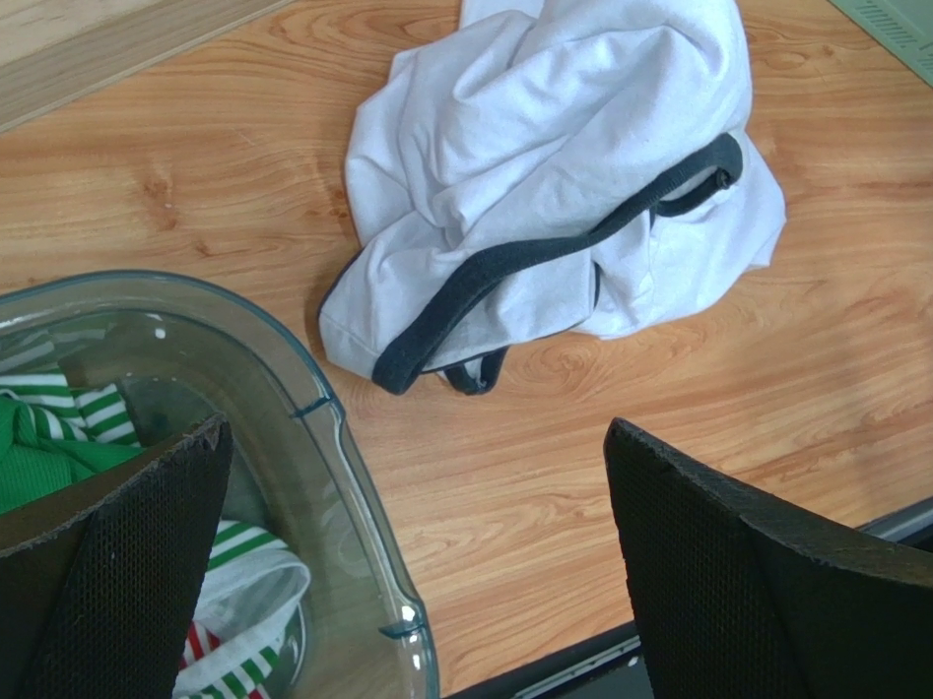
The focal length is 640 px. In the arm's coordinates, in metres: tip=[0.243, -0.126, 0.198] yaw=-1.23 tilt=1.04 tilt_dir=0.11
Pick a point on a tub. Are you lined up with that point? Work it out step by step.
Tub: pixel (365, 493)
Where the gripper would land if lowered vertically: (315, 430)
Error right in the picture ≈ 0.022 m
Error up in the picture ≈ -0.026 m
Picture right, in the arm's axes = (cos(yaw), sin(yaw)) = (cos(-1.23), sin(-1.23)) = (0.334, -0.942)
Picture up, in the arm's axes = (-sin(yaw), cos(yaw)) = (0.942, 0.334)
Move = error right × picture right + error up × picture up = 0.022 × (0.334, -0.942) + (-0.026) × (0.942, 0.334) = (-0.017, -0.029) m
New position = tip + move = (0.243, -0.126) + (-0.017, -0.029) = (0.226, -0.155) m
Length of the move = √((-0.017)² + (-0.029)²) = 0.034 m
Lined up (within 0.02 m)? 0.034 ≥ 0.02, so no
